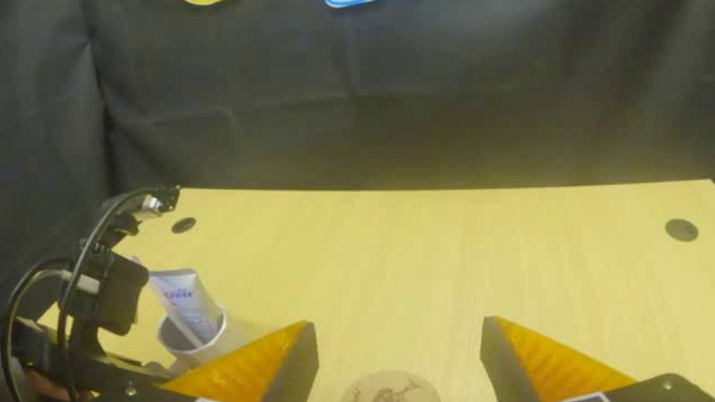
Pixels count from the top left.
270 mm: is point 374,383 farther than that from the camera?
yes
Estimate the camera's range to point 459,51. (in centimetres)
51.9 cm.
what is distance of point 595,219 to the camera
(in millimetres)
Roughly 479 mm from the viewpoint.
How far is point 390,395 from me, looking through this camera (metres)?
That's 0.324 m.
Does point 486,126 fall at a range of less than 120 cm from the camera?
yes
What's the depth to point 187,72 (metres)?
Close to 0.727 m.
